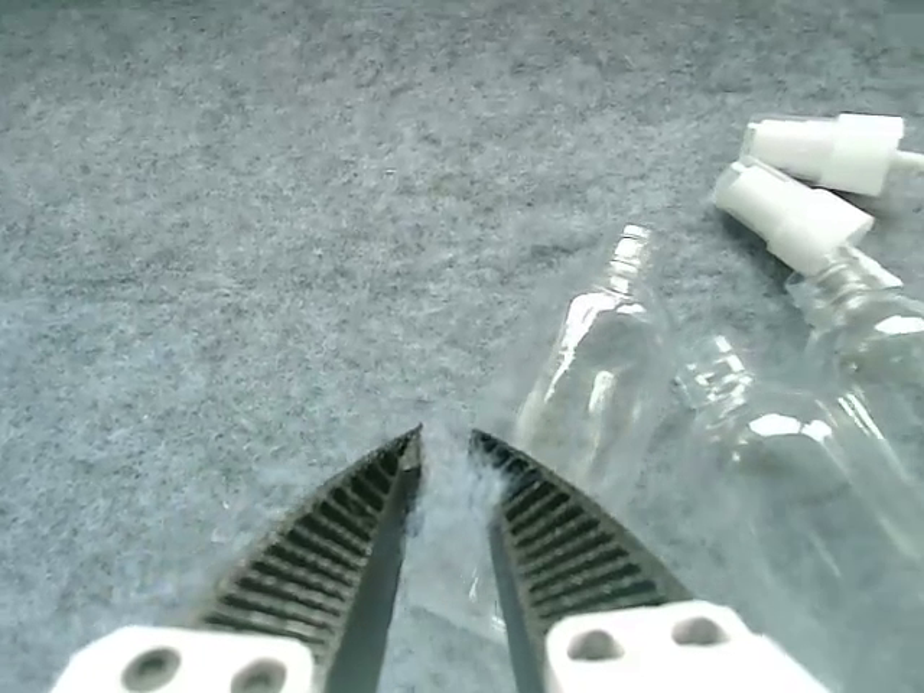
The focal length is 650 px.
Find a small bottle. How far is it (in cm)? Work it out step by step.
Location: (585, 422)
Opposite edges: (559, 335), (667, 384)
Apparent size = sqrt((667 - 559)^2 + (384 - 335)^2) = 119 px
Physical size ≈ 3.3 cm
Depth = focal length * physical size / apparent size = 650 * 3.3 / 119 = 18.0 cm
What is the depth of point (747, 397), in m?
0.179
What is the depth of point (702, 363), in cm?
18.6
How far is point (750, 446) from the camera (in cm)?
17.2
